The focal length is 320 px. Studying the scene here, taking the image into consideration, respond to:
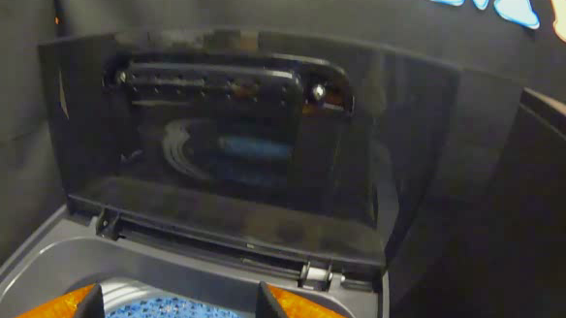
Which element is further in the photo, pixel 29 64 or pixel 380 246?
pixel 29 64

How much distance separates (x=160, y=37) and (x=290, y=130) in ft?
0.413

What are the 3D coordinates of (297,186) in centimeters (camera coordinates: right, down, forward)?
(1.2, 2.6, 26.2)

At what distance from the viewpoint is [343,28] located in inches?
26.94

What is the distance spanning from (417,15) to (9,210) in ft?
3.593

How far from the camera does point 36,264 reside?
8.86 inches

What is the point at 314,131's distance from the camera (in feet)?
0.765

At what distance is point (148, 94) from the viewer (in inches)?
9.13

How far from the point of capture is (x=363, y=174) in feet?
0.804

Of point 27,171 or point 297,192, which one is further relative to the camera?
point 27,171

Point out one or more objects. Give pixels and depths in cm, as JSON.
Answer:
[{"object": "top-loading washing machine", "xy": [23, 272], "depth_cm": 20.7}]

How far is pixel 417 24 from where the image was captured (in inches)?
25.98

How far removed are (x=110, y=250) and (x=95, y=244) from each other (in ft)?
0.063

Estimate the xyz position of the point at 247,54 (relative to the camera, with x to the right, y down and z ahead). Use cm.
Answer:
(-2.1, -8.3, 21.0)

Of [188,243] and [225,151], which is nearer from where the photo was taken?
[225,151]

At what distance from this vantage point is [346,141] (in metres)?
0.233

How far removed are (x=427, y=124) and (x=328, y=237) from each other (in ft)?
0.463

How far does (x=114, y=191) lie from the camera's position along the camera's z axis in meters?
0.294
